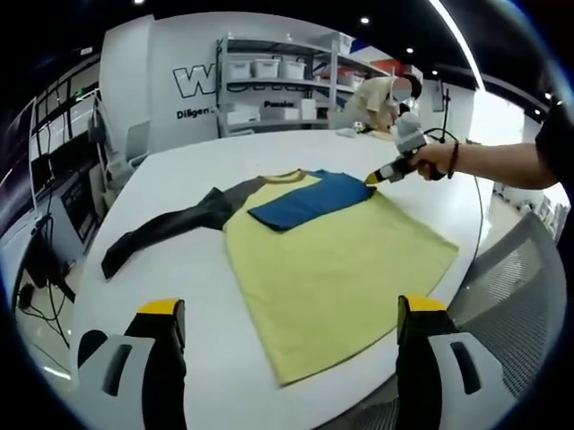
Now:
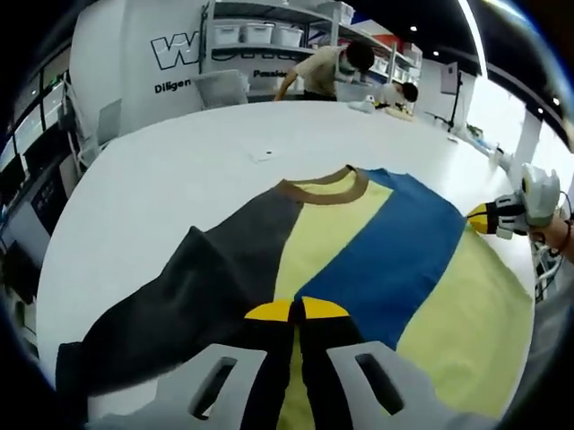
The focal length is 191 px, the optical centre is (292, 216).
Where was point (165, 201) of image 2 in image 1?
[198, 187]
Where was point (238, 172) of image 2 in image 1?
[236, 176]
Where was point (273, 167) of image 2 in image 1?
[256, 174]
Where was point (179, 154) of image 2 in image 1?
[205, 167]
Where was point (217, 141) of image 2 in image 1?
[228, 161]
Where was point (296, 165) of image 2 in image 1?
[269, 172]
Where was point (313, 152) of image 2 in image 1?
[284, 165]
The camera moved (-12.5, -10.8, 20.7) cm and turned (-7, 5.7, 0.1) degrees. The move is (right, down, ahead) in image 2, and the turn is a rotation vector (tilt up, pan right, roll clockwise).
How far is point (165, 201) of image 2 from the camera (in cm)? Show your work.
Same point in image 1: (198, 187)
Lens distortion: too large to triangulate
Depth by eye ≈ 20.3 cm
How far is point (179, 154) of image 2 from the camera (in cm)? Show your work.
Same point in image 1: (205, 167)
Lens distortion: too large to triangulate
Depth by eye ≈ 31.4 cm
